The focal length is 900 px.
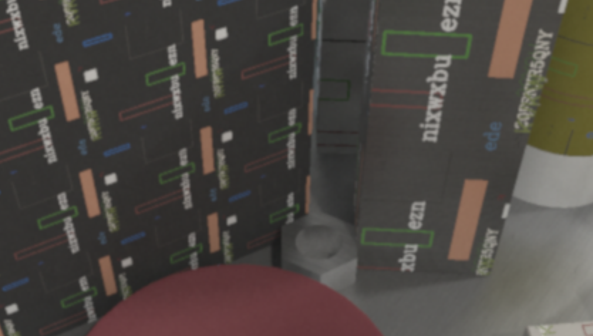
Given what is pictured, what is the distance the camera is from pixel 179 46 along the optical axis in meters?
0.372

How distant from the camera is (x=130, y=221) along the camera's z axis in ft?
1.382

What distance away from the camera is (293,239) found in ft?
1.532

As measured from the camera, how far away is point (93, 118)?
14.66 inches

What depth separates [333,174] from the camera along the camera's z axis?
53.1 centimetres
